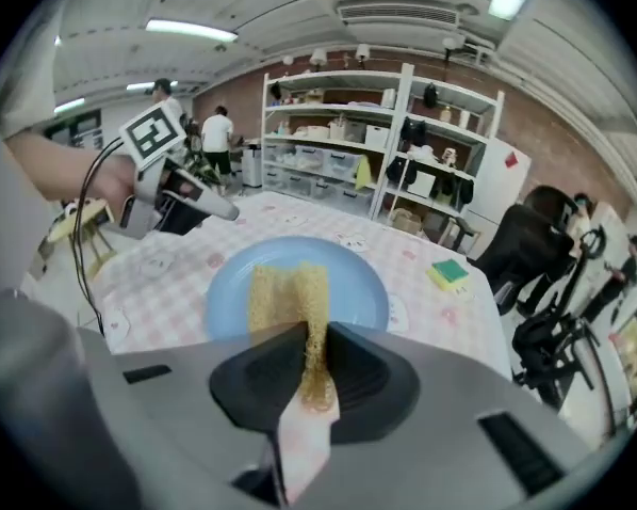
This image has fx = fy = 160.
> Give a pixel on a sponge, and its distance along the optical axis in cm.
column 288, row 295, 11.2 cm
> What's the z-distance of the surface at column 195, row 216 from the camera?
approx. 20.1 cm
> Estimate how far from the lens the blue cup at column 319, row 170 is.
no blue cup visible
> What is the distance between the camera and the surface at column 248, row 240?
approx. 34.2 cm
